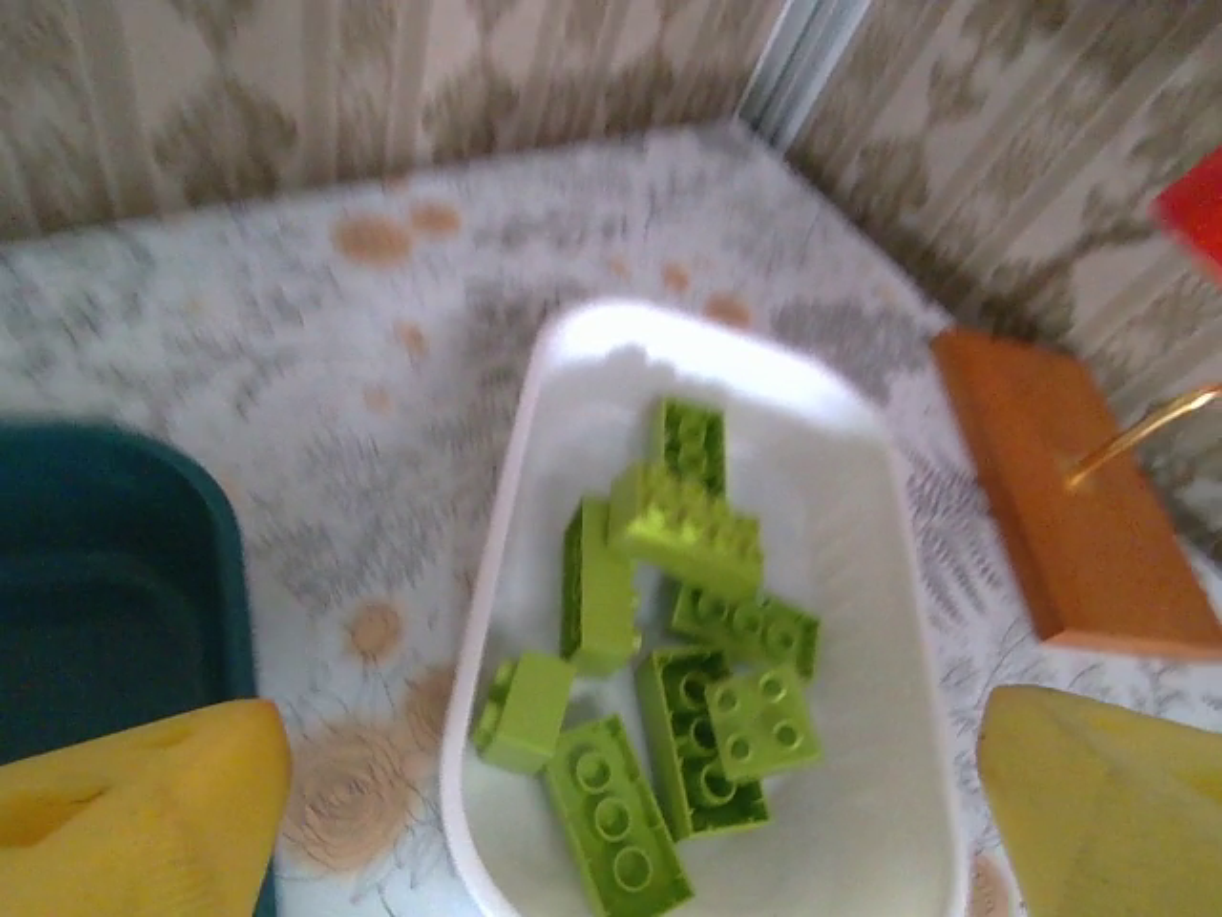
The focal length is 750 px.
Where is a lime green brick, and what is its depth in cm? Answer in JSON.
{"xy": [520, 725], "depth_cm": 23.5}
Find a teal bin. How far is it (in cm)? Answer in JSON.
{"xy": [125, 612], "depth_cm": 24.3}
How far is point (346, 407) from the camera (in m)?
0.321
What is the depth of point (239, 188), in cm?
37.9
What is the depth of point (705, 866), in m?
0.259
